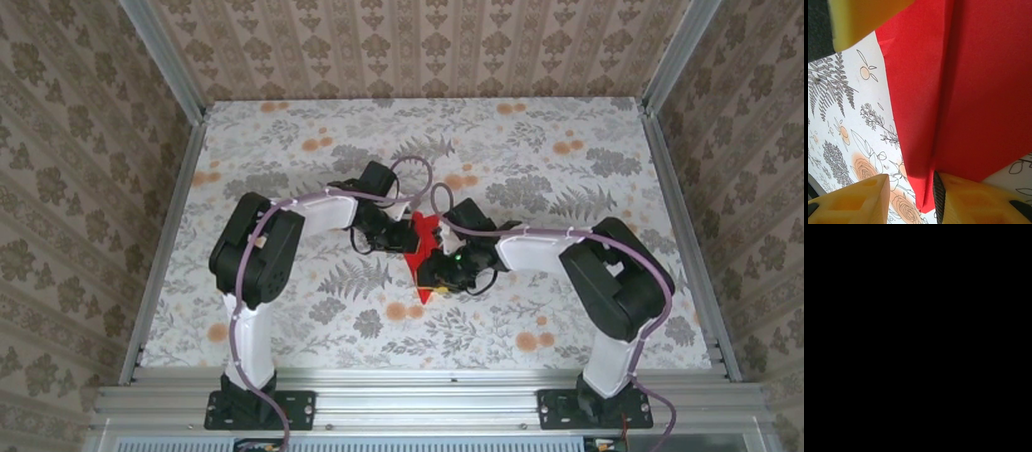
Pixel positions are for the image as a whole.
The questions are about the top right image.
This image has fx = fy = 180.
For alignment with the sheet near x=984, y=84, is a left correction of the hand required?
Nope
